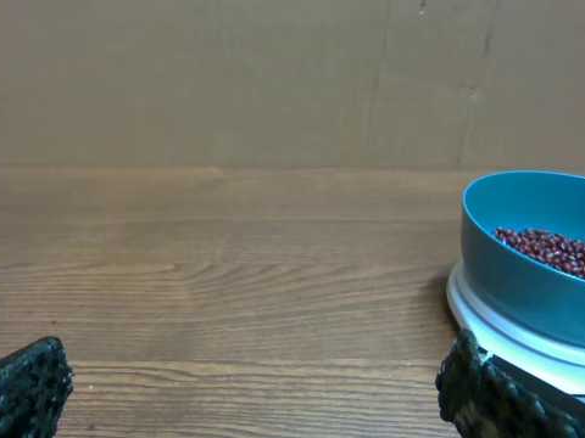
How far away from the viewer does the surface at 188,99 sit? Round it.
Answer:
22 in
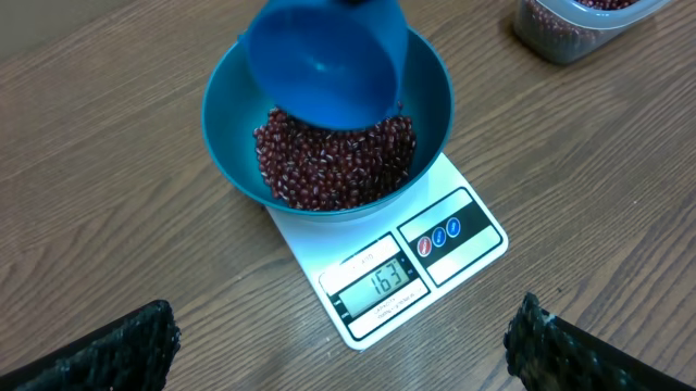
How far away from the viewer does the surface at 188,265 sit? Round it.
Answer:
12 in
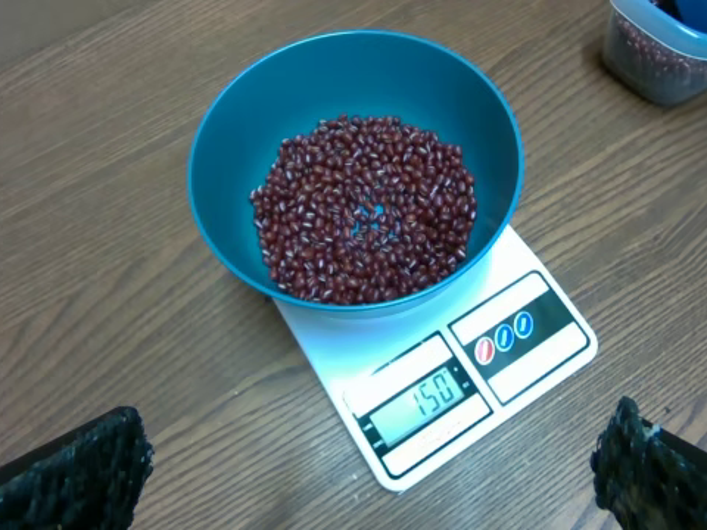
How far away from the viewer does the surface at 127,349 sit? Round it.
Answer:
12 in
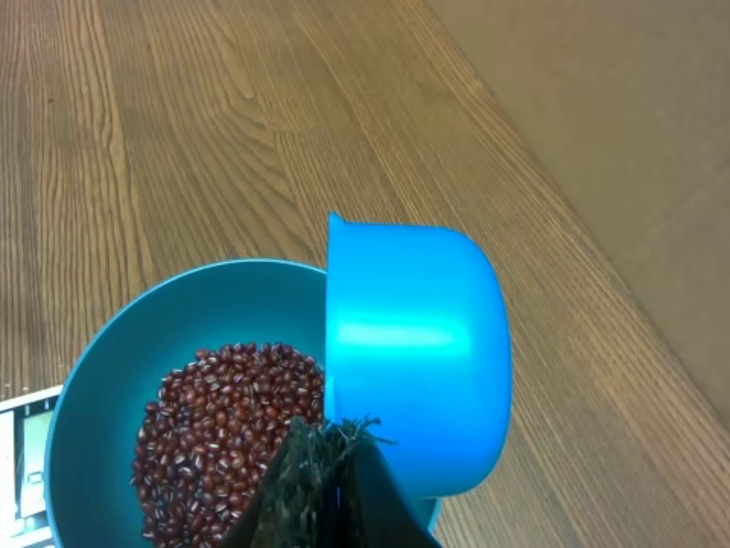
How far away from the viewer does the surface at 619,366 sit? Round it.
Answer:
15 in
